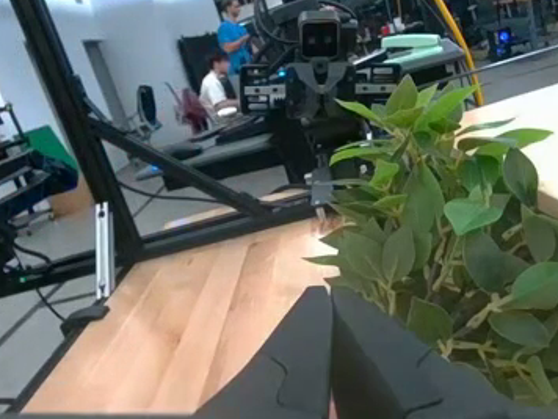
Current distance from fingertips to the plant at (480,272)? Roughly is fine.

The fingertips are 6in from the plant at (480,272).

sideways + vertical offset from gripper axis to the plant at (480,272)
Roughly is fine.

You'd move 3in right and 2in down.

